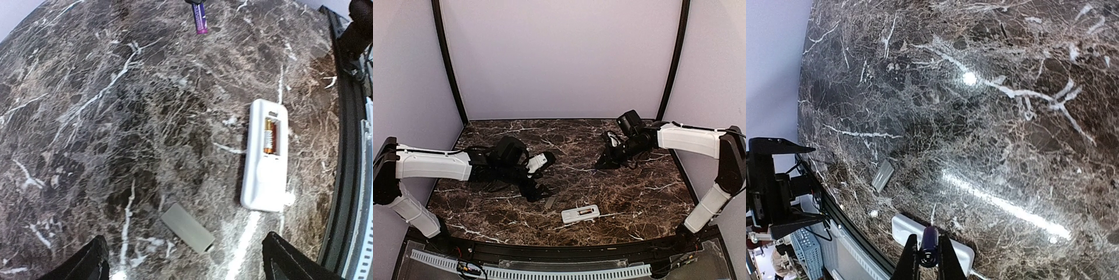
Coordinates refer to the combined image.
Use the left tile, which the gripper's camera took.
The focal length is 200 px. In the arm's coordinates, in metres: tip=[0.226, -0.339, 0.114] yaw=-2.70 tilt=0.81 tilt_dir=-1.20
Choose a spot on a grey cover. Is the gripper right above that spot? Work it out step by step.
Grey cover: at (187, 227)
Going straight down, the gripper lands at: (179, 233)
Gap right in the image ≈ 0.007 m
Gap up in the image ≈ 0.006 m
Image right, in the arm's axes = (cos(yaw), sin(yaw)) = (cos(-2.70), sin(-2.70)) = (-0.904, -0.427)
Image up, in the arm's axes = (-sin(yaw), cos(yaw)) = (0.427, -0.904)
Move = gap right · image right + gap up · image up = 0.007 · (-0.904, -0.427) + 0.006 · (0.427, -0.904) = (-0.004, -0.008) m
New position = tip + move = (0.226, -0.339) + (-0.004, -0.008) = (0.222, -0.347) m
Distance to move = √((-0.004)² + (-0.008)²) = 0.009 m
Lined up (within 0.02 m)? 0.009 < 0.02, so yes
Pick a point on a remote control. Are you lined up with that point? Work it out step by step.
Remote control: at (265, 154)
Going straight down, the gripper lands at: (179, 233)
Gap right in the image ≈ 0.092 m
Gap up in the image ≈ 0.077 m
Image right, in the arm's axes = (cos(yaw), sin(yaw)) = (cos(-2.70), sin(-2.70)) = (-0.904, -0.427)
Image up, in the arm's axes = (-sin(yaw), cos(yaw)) = (0.427, -0.904)
Move = gap right · image right + gap up · image up = 0.092 · (-0.904, -0.427) + 0.077 · (0.427, -0.904) = (-0.050, -0.109) m
New position = tip + move = (0.226, -0.339) + (-0.050, -0.109) = (0.176, -0.448) m
Distance to move = √((-0.050)² + (-0.109)²) = 0.120 m
Lined up (within 0.02 m)? 0.120 ≥ 0.02, so no
